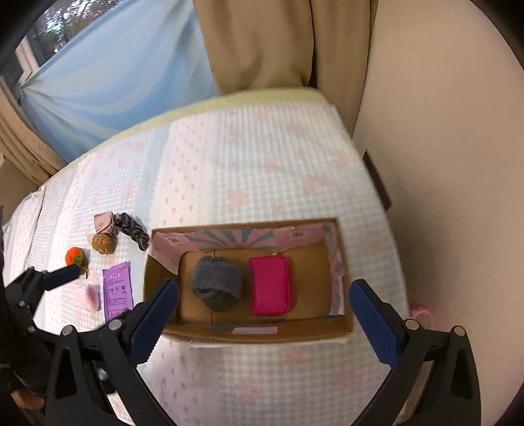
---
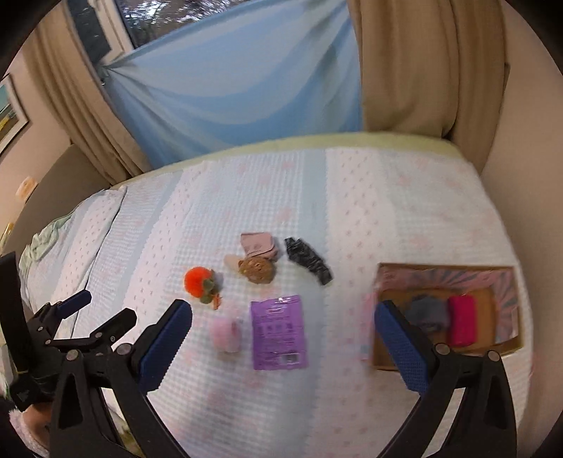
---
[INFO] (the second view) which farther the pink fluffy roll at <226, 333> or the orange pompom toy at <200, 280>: The orange pompom toy.
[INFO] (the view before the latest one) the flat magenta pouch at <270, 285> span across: 6.6cm.
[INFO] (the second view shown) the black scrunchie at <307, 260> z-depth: 44.6cm.
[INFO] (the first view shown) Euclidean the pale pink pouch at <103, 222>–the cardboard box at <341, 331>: 58.5cm.
